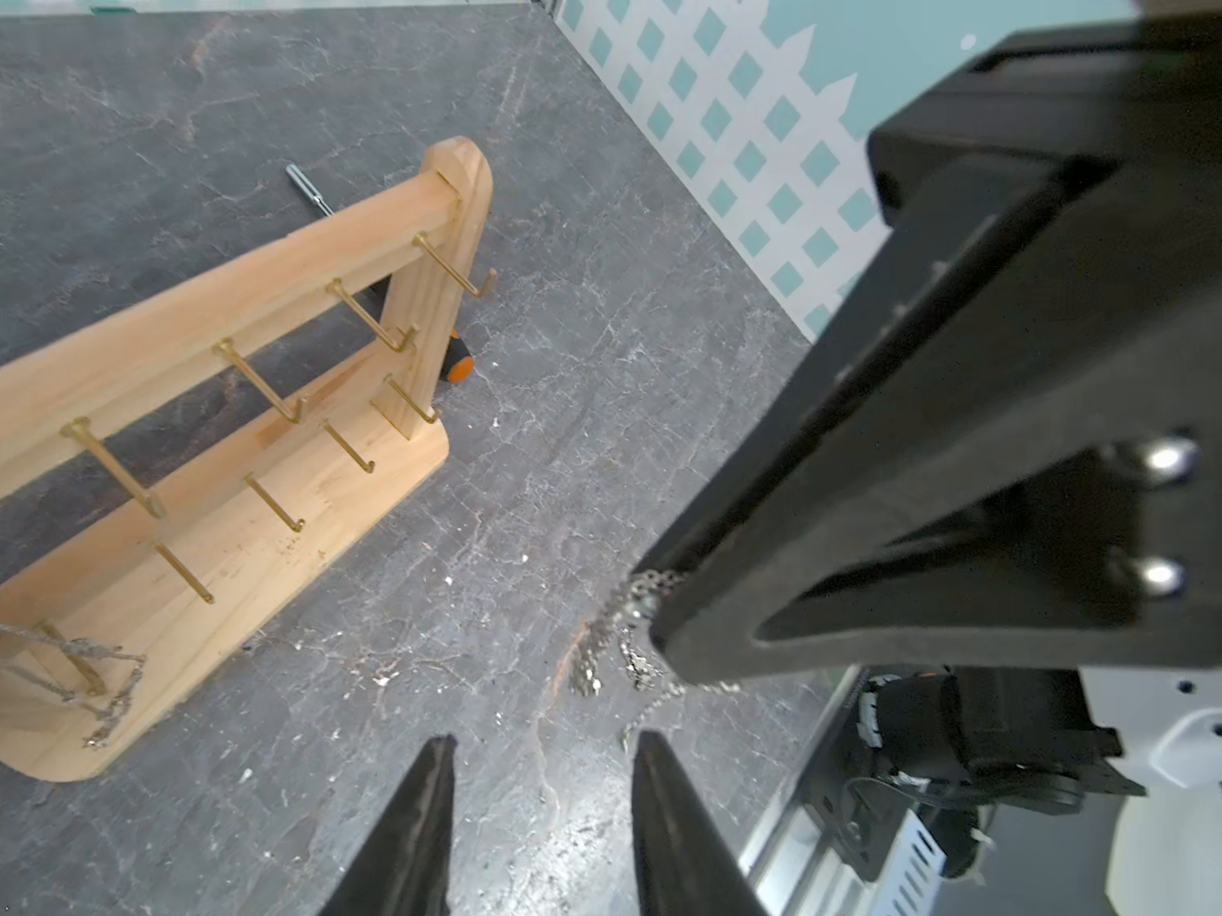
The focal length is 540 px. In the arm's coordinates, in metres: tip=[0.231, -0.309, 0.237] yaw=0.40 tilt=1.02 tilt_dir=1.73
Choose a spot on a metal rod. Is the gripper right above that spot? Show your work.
Metal rod: pixel (76, 431)
Going straight down, the gripper lands at: (389, 781)
Error right in the image ≈ -0.105 m
Error up in the image ≈ 0.068 m
Image right, in the arm's axes = (cos(yaw), sin(yaw)) = (cos(0.40), sin(0.40)) = (0.921, 0.389)
Image up, in the arm's axes = (-sin(yaw), cos(yaw)) = (-0.389, 0.921)
Move = error right * image right + error up * image up = -0.105 * (0.921, 0.389) + 0.068 * (-0.389, 0.921) = (-0.123, 0.022) m
New position = tip + move = (0.231, -0.309) + (-0.123, 0.022) = (0.108, -0.287) m
Length of the move = sqrt((-0.123)^2 + 0.022^2) = 0.125 m
Lined up (within 0.02 m)? 0.125 >= 0.02, so no
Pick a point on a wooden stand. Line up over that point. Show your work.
Wooden stand: pixel (183, 571)
Going straight down, the gripper lands at: (389, 781)
Error right in the image ≈ -0.097 m
Error up in the image ≈ 0.066 m
Image right, in the arm's axes = (cos(yaw), sin(yaw)) = (cos(0.40), sin(0.40)) = (0.921, 0.389)
Image up, in the arm's axes = (-sin(yaw), cos(yaw)) = (-0.389, 0.921)
Move = error right * image right + error up * image up = -0.097 * (0.921, 0.389) + 0.066 * (-0.389, 0.921) = (-0.115, 0.023) m
New position = tip + move = (0.231, -0.309) + (-0.115, 0.023) = (0.116, -0.286) m
Length of the move = sqrt((-0.115)^2 + 0.023^2) = 0.117 m
Already lined up (within 0.02 m)? 0.117 >= 0.02, so no
